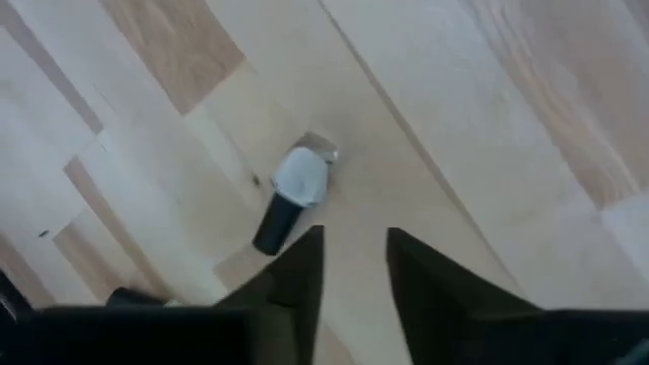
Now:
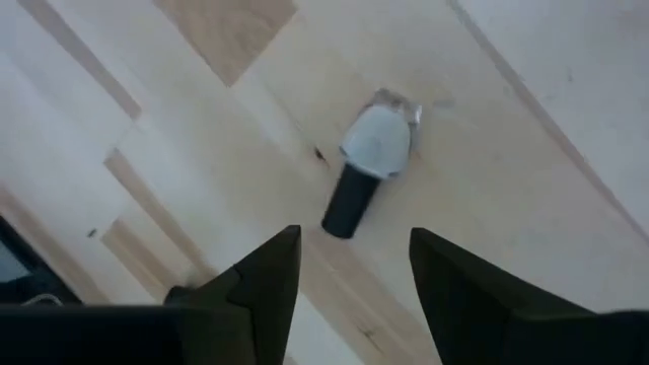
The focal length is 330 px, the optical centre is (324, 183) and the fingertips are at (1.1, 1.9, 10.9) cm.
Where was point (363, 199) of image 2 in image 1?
[287, 223]
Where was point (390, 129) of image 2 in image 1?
[311, 166]
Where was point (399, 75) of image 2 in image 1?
[323, 122]
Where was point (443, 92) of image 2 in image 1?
[357, 140]
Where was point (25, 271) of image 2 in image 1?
out of view
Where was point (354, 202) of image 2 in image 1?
[280, 225]
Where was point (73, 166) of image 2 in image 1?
[32, 170]
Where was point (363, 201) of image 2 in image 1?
[287, 224]
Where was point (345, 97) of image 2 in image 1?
[280, 136]
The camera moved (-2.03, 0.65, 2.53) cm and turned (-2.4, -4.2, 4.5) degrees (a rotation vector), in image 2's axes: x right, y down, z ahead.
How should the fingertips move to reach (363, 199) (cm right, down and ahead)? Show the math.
Same point in image 1: (287, 223)
Lens distortion: small
Corrected for the turn = (287, 223) rotated by (2.4, 4.2, -4.5) degrees = (314, 211)
Shift in x = 314 - 363 = -49 px
Pixels from centre = 314 - 324 = -10 px
Depth = (focal length * move right - pixels from centre * move ahead) / shift = (330 * (-2.03) - (-10) * 2.53) / (-49) = (-669.9 - (-25.3)) / (-49) = -644.6 / (-49) = 13.2 cm
Right of the camera = (x - centre x) * depth / focal length = (363 - 324) * 13.2 / 330 = 1.6 cm
Down from the camera = (y - centre y) * depth / focal length = (199 - 183) * 13.2 / 330 = 0.6 cm
From the fingertips = (right, down, depth) - fingertips = (1.6, 0.6, 13.2) - (1.1, 1.9, 10.9) = (0.5, -1.3, 2.3) cm
Between the fingers? no
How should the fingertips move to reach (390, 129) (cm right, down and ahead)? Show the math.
Same point in image 1: (311, 166)
Lens distortion: small
Corrected for the turn = (311, 166) rotated by (2.4, 4.2, -4.5) degrees = (333, 152)
Shift in x = 333 - 390 = -57 px
Pixels from centre = 333 - 324 = 9 px
Depth = (focal length * move right - pixels from centre * move ahead) / shift = (330 * (-2.03) - 9 * 2.53) / (-57) = (-669.9 - 22.77) / (-57) = -692.67 / (-57) = 12.2 cm
Right of the camera = (x - centre x) * depth / focal length = (390 - 324) * 12.2 / 330 = 2.4 cm
Down from the camera = (y - centre y) * depth / focal length = (129 - 183) * 12.2 / 330 = -2.0 cm
From the fingertips = (right, down, depth) - fingertips = (2.4, -2.0, 12.2) - (1.1, 1.9, 10.9) = (1.3, -3.9, 1.3) cm
Between the fingers? no
